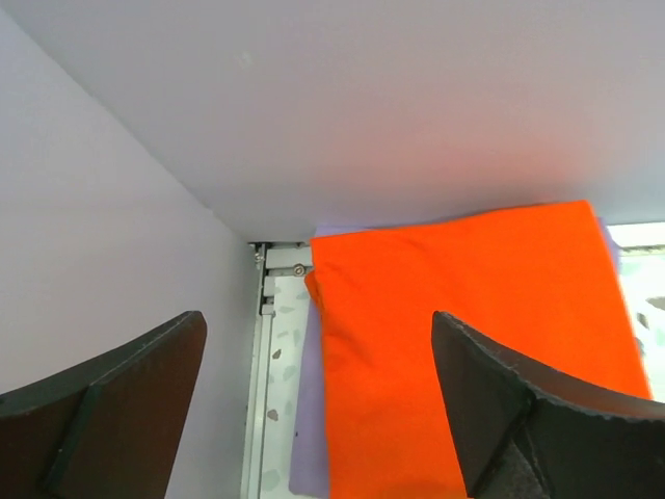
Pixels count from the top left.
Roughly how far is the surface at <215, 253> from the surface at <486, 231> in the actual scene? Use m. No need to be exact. 0.24
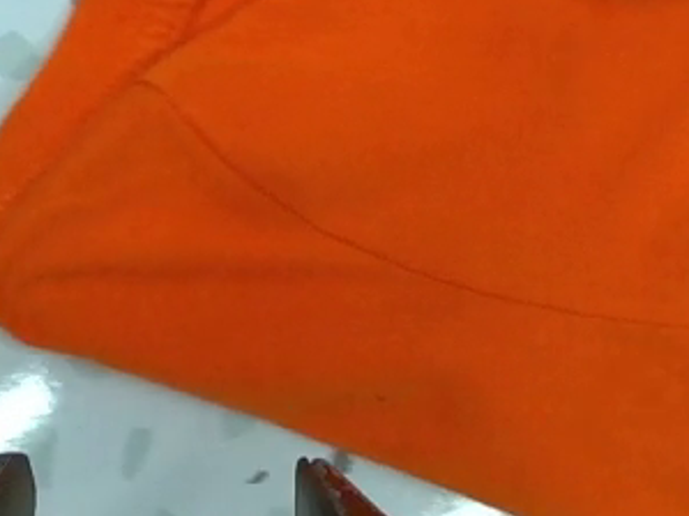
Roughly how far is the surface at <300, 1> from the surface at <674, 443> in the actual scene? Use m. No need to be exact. 0.16
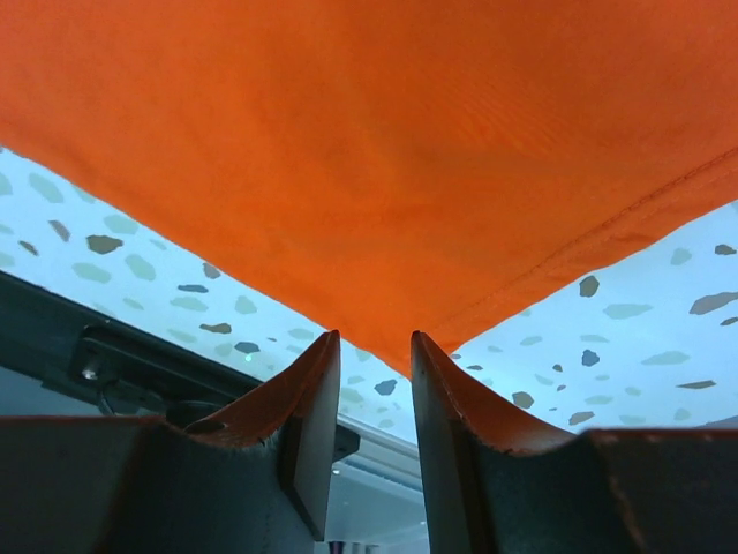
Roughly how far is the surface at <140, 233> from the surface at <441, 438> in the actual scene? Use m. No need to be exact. 0.19
